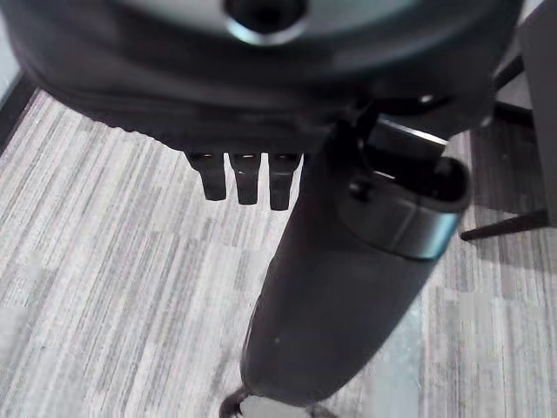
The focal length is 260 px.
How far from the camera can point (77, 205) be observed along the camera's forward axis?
0.631m

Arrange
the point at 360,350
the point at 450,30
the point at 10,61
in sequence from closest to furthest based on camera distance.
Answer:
the point at 450,30, the point at 360,350, the point at 10,61

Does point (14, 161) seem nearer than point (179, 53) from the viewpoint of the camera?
No

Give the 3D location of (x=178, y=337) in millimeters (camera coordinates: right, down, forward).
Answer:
(-213, 255, 558)

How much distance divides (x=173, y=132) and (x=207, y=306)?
1.891 ft

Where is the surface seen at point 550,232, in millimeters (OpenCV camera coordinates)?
(794, 44, 755)

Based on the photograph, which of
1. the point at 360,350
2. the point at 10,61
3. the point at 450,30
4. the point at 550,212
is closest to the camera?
the point at 450,30

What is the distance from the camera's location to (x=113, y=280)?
1.923ft

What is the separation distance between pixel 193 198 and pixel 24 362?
1.563ft

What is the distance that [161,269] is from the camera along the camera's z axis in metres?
0.601

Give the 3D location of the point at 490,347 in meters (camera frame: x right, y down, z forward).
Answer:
(0.513, 0.315, 0.630)

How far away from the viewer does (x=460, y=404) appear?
22.80 inches

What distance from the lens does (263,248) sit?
2.090 ft

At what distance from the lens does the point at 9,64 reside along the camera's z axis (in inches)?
24.92

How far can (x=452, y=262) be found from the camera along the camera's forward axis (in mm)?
691

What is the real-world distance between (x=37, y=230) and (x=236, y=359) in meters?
0.544

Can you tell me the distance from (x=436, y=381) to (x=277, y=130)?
74.6cm

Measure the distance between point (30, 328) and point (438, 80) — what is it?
782mm

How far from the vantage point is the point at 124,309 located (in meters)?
0.569

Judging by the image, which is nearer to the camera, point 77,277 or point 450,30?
point 450,30

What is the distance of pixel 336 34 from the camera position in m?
0.040

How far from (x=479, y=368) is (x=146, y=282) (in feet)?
2.619
